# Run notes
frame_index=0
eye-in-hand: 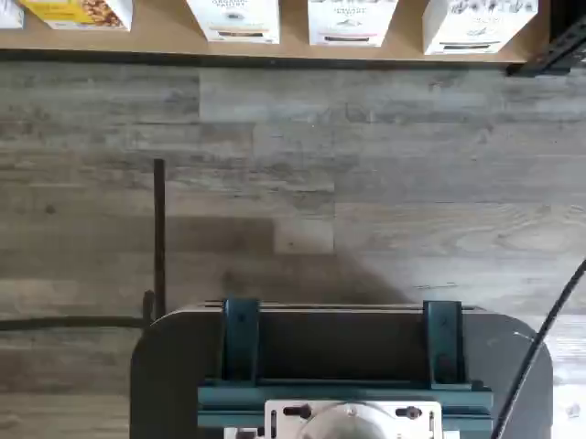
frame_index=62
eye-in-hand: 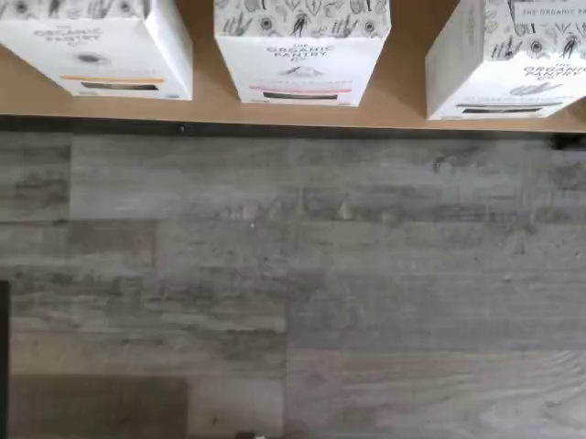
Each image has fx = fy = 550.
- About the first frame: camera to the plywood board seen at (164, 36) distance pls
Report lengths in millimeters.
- 926 mm
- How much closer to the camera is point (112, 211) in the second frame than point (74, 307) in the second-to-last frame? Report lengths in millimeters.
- 382 mm
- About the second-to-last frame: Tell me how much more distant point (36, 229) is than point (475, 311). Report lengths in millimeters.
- 356 mm
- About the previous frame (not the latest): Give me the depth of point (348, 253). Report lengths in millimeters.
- 988 mm
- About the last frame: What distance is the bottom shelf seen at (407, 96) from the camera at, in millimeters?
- 564 mm
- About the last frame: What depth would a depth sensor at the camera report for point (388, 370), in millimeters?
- 614 mm
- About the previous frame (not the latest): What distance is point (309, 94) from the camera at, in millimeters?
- 995 mm
